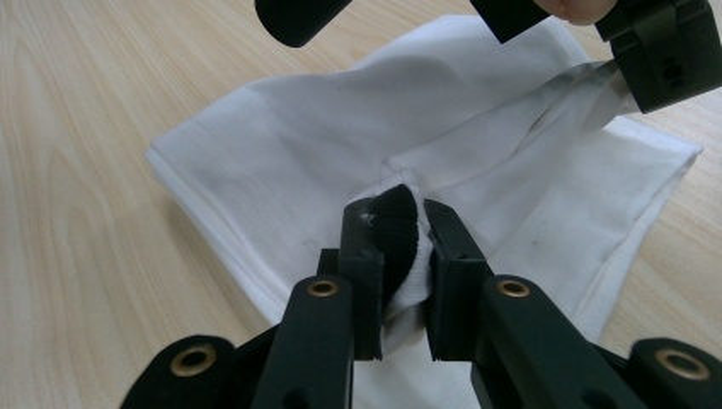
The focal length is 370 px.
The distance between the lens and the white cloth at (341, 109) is 19.3 centimetres.
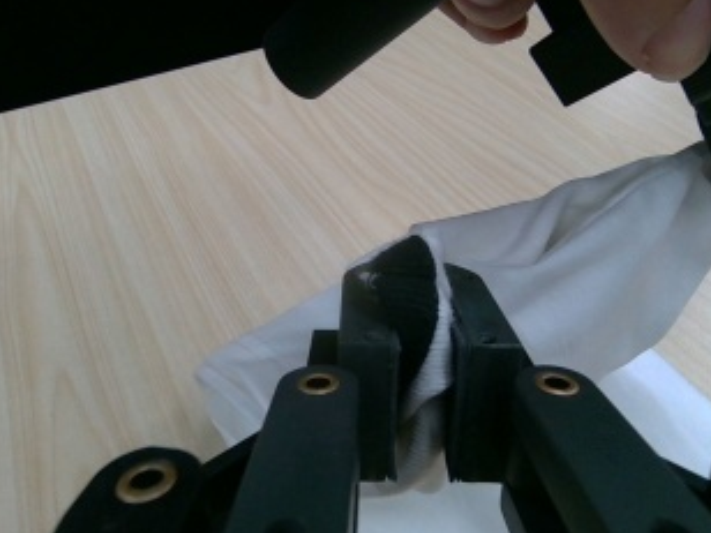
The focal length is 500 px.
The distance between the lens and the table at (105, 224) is 28.6 centimetres.
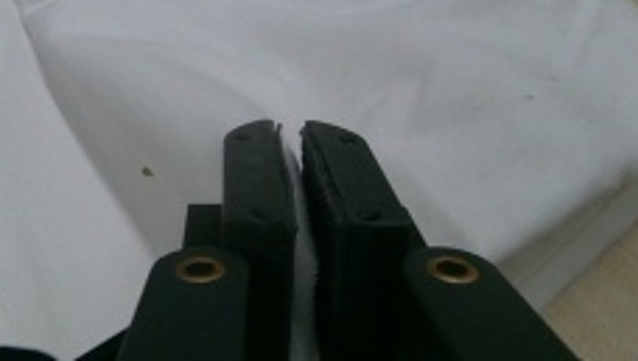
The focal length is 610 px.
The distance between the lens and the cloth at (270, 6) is 18.7 centimetres.
